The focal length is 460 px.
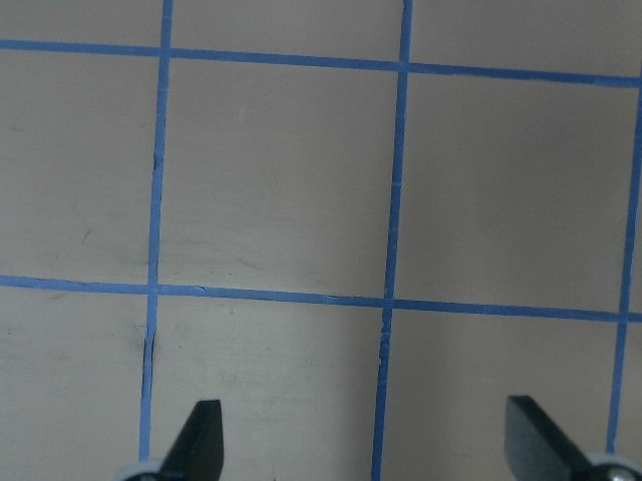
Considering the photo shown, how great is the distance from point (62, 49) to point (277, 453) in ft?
1.524

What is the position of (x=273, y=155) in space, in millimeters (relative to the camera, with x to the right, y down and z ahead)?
(-52, -85, 468)

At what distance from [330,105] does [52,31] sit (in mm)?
289

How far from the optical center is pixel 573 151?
46.6 centimetres

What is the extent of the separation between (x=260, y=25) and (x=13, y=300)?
376 mm

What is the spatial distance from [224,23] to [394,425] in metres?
0.443

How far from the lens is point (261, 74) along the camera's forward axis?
465 mm

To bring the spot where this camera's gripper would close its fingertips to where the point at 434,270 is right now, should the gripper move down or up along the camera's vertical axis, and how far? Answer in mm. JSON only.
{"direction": "up", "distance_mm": 28}

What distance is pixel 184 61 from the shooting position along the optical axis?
1.524ft

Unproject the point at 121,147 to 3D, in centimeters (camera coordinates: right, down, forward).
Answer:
(-20.5, -9.3, 46.8)

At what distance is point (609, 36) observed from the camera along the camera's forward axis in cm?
46.2

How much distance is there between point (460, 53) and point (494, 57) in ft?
0.110

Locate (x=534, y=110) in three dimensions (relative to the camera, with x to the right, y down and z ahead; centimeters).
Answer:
(21.0, -13.0, 46.5)

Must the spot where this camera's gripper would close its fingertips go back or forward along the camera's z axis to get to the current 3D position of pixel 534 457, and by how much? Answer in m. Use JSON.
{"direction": "back", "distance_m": 0.036}

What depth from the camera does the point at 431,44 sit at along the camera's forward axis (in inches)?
18.24

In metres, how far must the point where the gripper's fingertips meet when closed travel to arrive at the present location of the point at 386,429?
0.348

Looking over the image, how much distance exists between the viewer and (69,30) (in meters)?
0.464

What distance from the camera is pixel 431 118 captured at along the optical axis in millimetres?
466

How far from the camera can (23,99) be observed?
0.466 m

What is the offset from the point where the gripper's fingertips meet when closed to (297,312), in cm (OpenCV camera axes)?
(-4.0, 1.5, 31.2)

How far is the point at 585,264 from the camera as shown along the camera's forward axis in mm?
470

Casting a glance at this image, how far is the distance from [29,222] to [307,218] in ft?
0.927
